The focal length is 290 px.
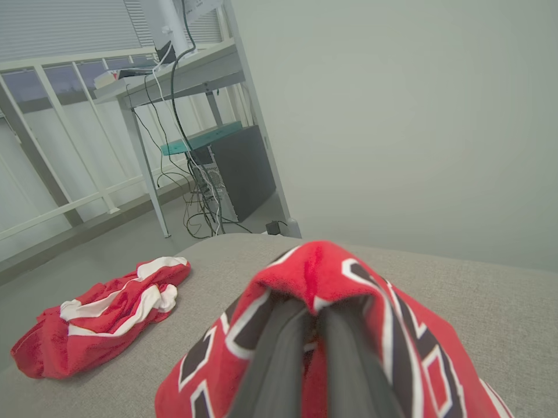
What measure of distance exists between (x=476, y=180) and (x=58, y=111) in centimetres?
237.0

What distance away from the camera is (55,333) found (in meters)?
0.352

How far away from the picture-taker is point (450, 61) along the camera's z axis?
1.550ft

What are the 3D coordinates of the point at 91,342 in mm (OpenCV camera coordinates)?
(-207, 149, 328)

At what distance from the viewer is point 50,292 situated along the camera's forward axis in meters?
1.530

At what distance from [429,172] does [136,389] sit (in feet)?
1.946

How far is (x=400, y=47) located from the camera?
513 mm

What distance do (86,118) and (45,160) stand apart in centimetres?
38.7

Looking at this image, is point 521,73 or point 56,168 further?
point 56,168

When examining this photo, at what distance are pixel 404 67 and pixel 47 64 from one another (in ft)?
7.360

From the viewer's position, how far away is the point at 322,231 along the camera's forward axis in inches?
33.79

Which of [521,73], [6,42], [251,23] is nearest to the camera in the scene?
[521,73]

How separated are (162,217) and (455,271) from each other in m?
1.611

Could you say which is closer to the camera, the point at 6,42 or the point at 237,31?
the point at 237,31

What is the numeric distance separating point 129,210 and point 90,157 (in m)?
0.438

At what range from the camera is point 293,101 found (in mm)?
722

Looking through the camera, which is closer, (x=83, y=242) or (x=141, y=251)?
(x=141, y=251)

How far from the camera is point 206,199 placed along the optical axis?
5.306 feet

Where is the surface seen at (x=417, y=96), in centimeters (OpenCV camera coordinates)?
(25.7, -21.1, 53.0)

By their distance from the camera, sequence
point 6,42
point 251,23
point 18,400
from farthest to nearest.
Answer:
point 6,42 > point 251,23 > point 18,400

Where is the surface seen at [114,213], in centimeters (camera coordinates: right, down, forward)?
(-120.6, 4.5, 226.2)

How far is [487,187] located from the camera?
1.671 feet

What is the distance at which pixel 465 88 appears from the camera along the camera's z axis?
47.3 cm
